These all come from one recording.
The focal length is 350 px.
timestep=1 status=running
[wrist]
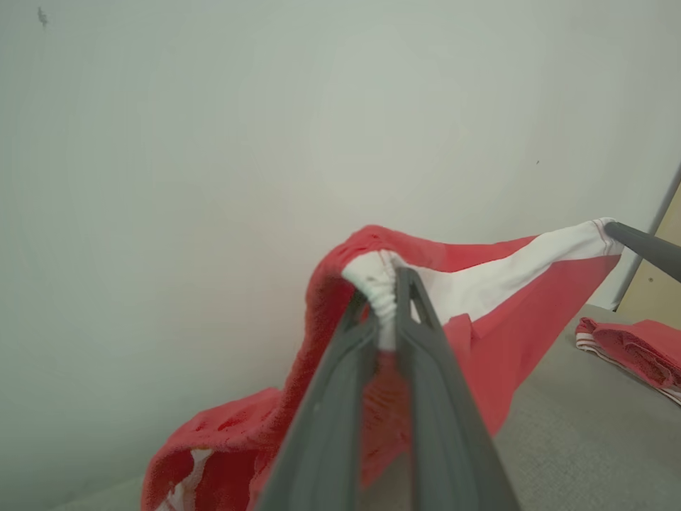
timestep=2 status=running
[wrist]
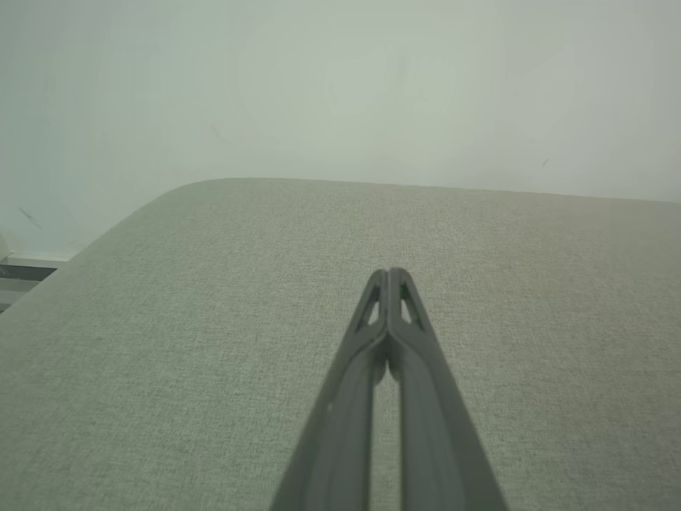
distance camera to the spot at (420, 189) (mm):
451
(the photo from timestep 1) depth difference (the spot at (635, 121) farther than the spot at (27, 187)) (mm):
373
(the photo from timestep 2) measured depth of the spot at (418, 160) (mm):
620
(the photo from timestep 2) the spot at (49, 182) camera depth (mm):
775
